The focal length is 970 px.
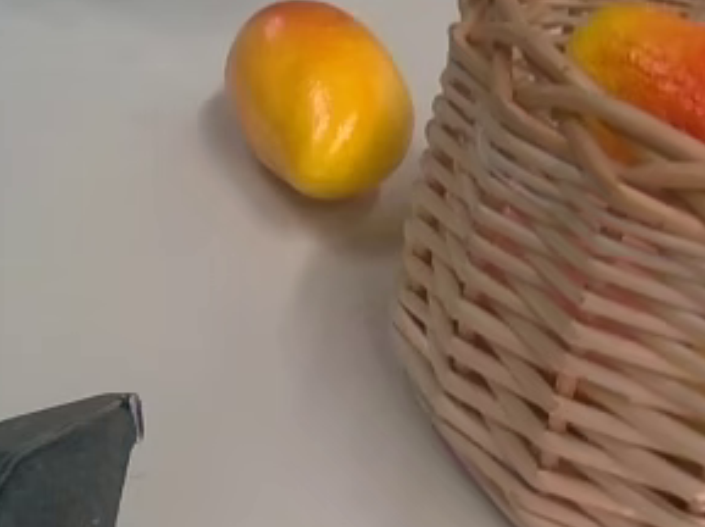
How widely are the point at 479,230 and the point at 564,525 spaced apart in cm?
7.1

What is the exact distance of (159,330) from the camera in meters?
0.276

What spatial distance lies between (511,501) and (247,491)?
2.46 inches

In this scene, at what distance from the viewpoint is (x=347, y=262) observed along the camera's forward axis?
0.321 meters

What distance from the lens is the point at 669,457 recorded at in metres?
0.193

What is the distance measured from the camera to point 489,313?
0.720 ft

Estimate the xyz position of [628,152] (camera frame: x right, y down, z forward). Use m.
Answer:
(0.052, -0.021, 0.180)

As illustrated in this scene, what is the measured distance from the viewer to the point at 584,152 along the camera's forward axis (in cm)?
18.5

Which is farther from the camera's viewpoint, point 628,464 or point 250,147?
point 250,147

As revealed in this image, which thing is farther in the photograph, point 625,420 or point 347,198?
point 347,198

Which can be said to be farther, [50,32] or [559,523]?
[50,32]

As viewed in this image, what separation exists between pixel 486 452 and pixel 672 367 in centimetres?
6.1

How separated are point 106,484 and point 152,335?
0.602 feet

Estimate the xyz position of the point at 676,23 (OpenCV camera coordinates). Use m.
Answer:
(0.089, -0.066, 0.267)

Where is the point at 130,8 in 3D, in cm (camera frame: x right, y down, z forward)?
(-10.4, -11.9, 47.8)

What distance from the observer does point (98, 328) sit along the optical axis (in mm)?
272

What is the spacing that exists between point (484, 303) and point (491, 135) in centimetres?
3.9

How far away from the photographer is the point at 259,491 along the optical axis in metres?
0.226

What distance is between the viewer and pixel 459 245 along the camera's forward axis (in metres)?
0.231

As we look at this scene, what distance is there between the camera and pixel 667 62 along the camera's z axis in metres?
0.254

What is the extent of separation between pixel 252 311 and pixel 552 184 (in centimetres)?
12.1
